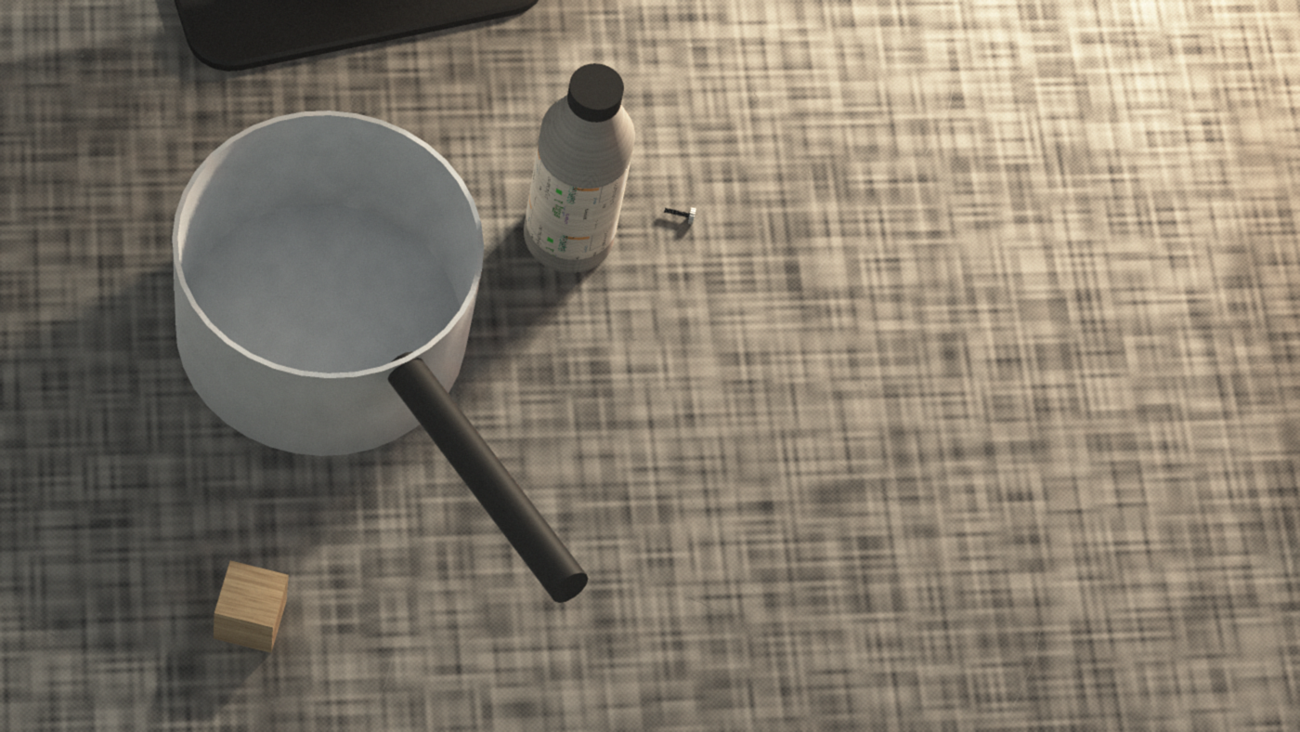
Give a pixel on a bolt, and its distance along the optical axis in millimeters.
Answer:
(682, 214), 2239 millimeters

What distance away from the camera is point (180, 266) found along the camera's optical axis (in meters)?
2.080

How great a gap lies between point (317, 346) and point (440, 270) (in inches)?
3.43

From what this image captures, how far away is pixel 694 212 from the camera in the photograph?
2236 mm

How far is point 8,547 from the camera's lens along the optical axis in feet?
6.864

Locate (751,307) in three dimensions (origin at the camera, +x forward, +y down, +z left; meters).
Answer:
(2.220, -0.034, -0.059)

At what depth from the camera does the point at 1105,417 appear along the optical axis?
2.212 meters

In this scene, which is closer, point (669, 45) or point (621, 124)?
point (621, 124)

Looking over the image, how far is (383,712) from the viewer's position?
2.071 m

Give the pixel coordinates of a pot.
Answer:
[343,294]

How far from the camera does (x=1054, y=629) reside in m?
2.142

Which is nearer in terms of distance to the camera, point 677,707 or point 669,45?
point 677,707

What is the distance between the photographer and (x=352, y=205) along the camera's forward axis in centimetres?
221.5

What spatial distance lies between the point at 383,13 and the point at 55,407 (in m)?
0.322

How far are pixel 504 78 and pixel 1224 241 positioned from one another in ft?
1.437

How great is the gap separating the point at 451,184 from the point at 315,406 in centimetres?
15.0

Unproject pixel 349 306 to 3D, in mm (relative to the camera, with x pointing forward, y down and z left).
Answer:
(2185, -34, 171)

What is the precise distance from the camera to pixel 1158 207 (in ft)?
7.500
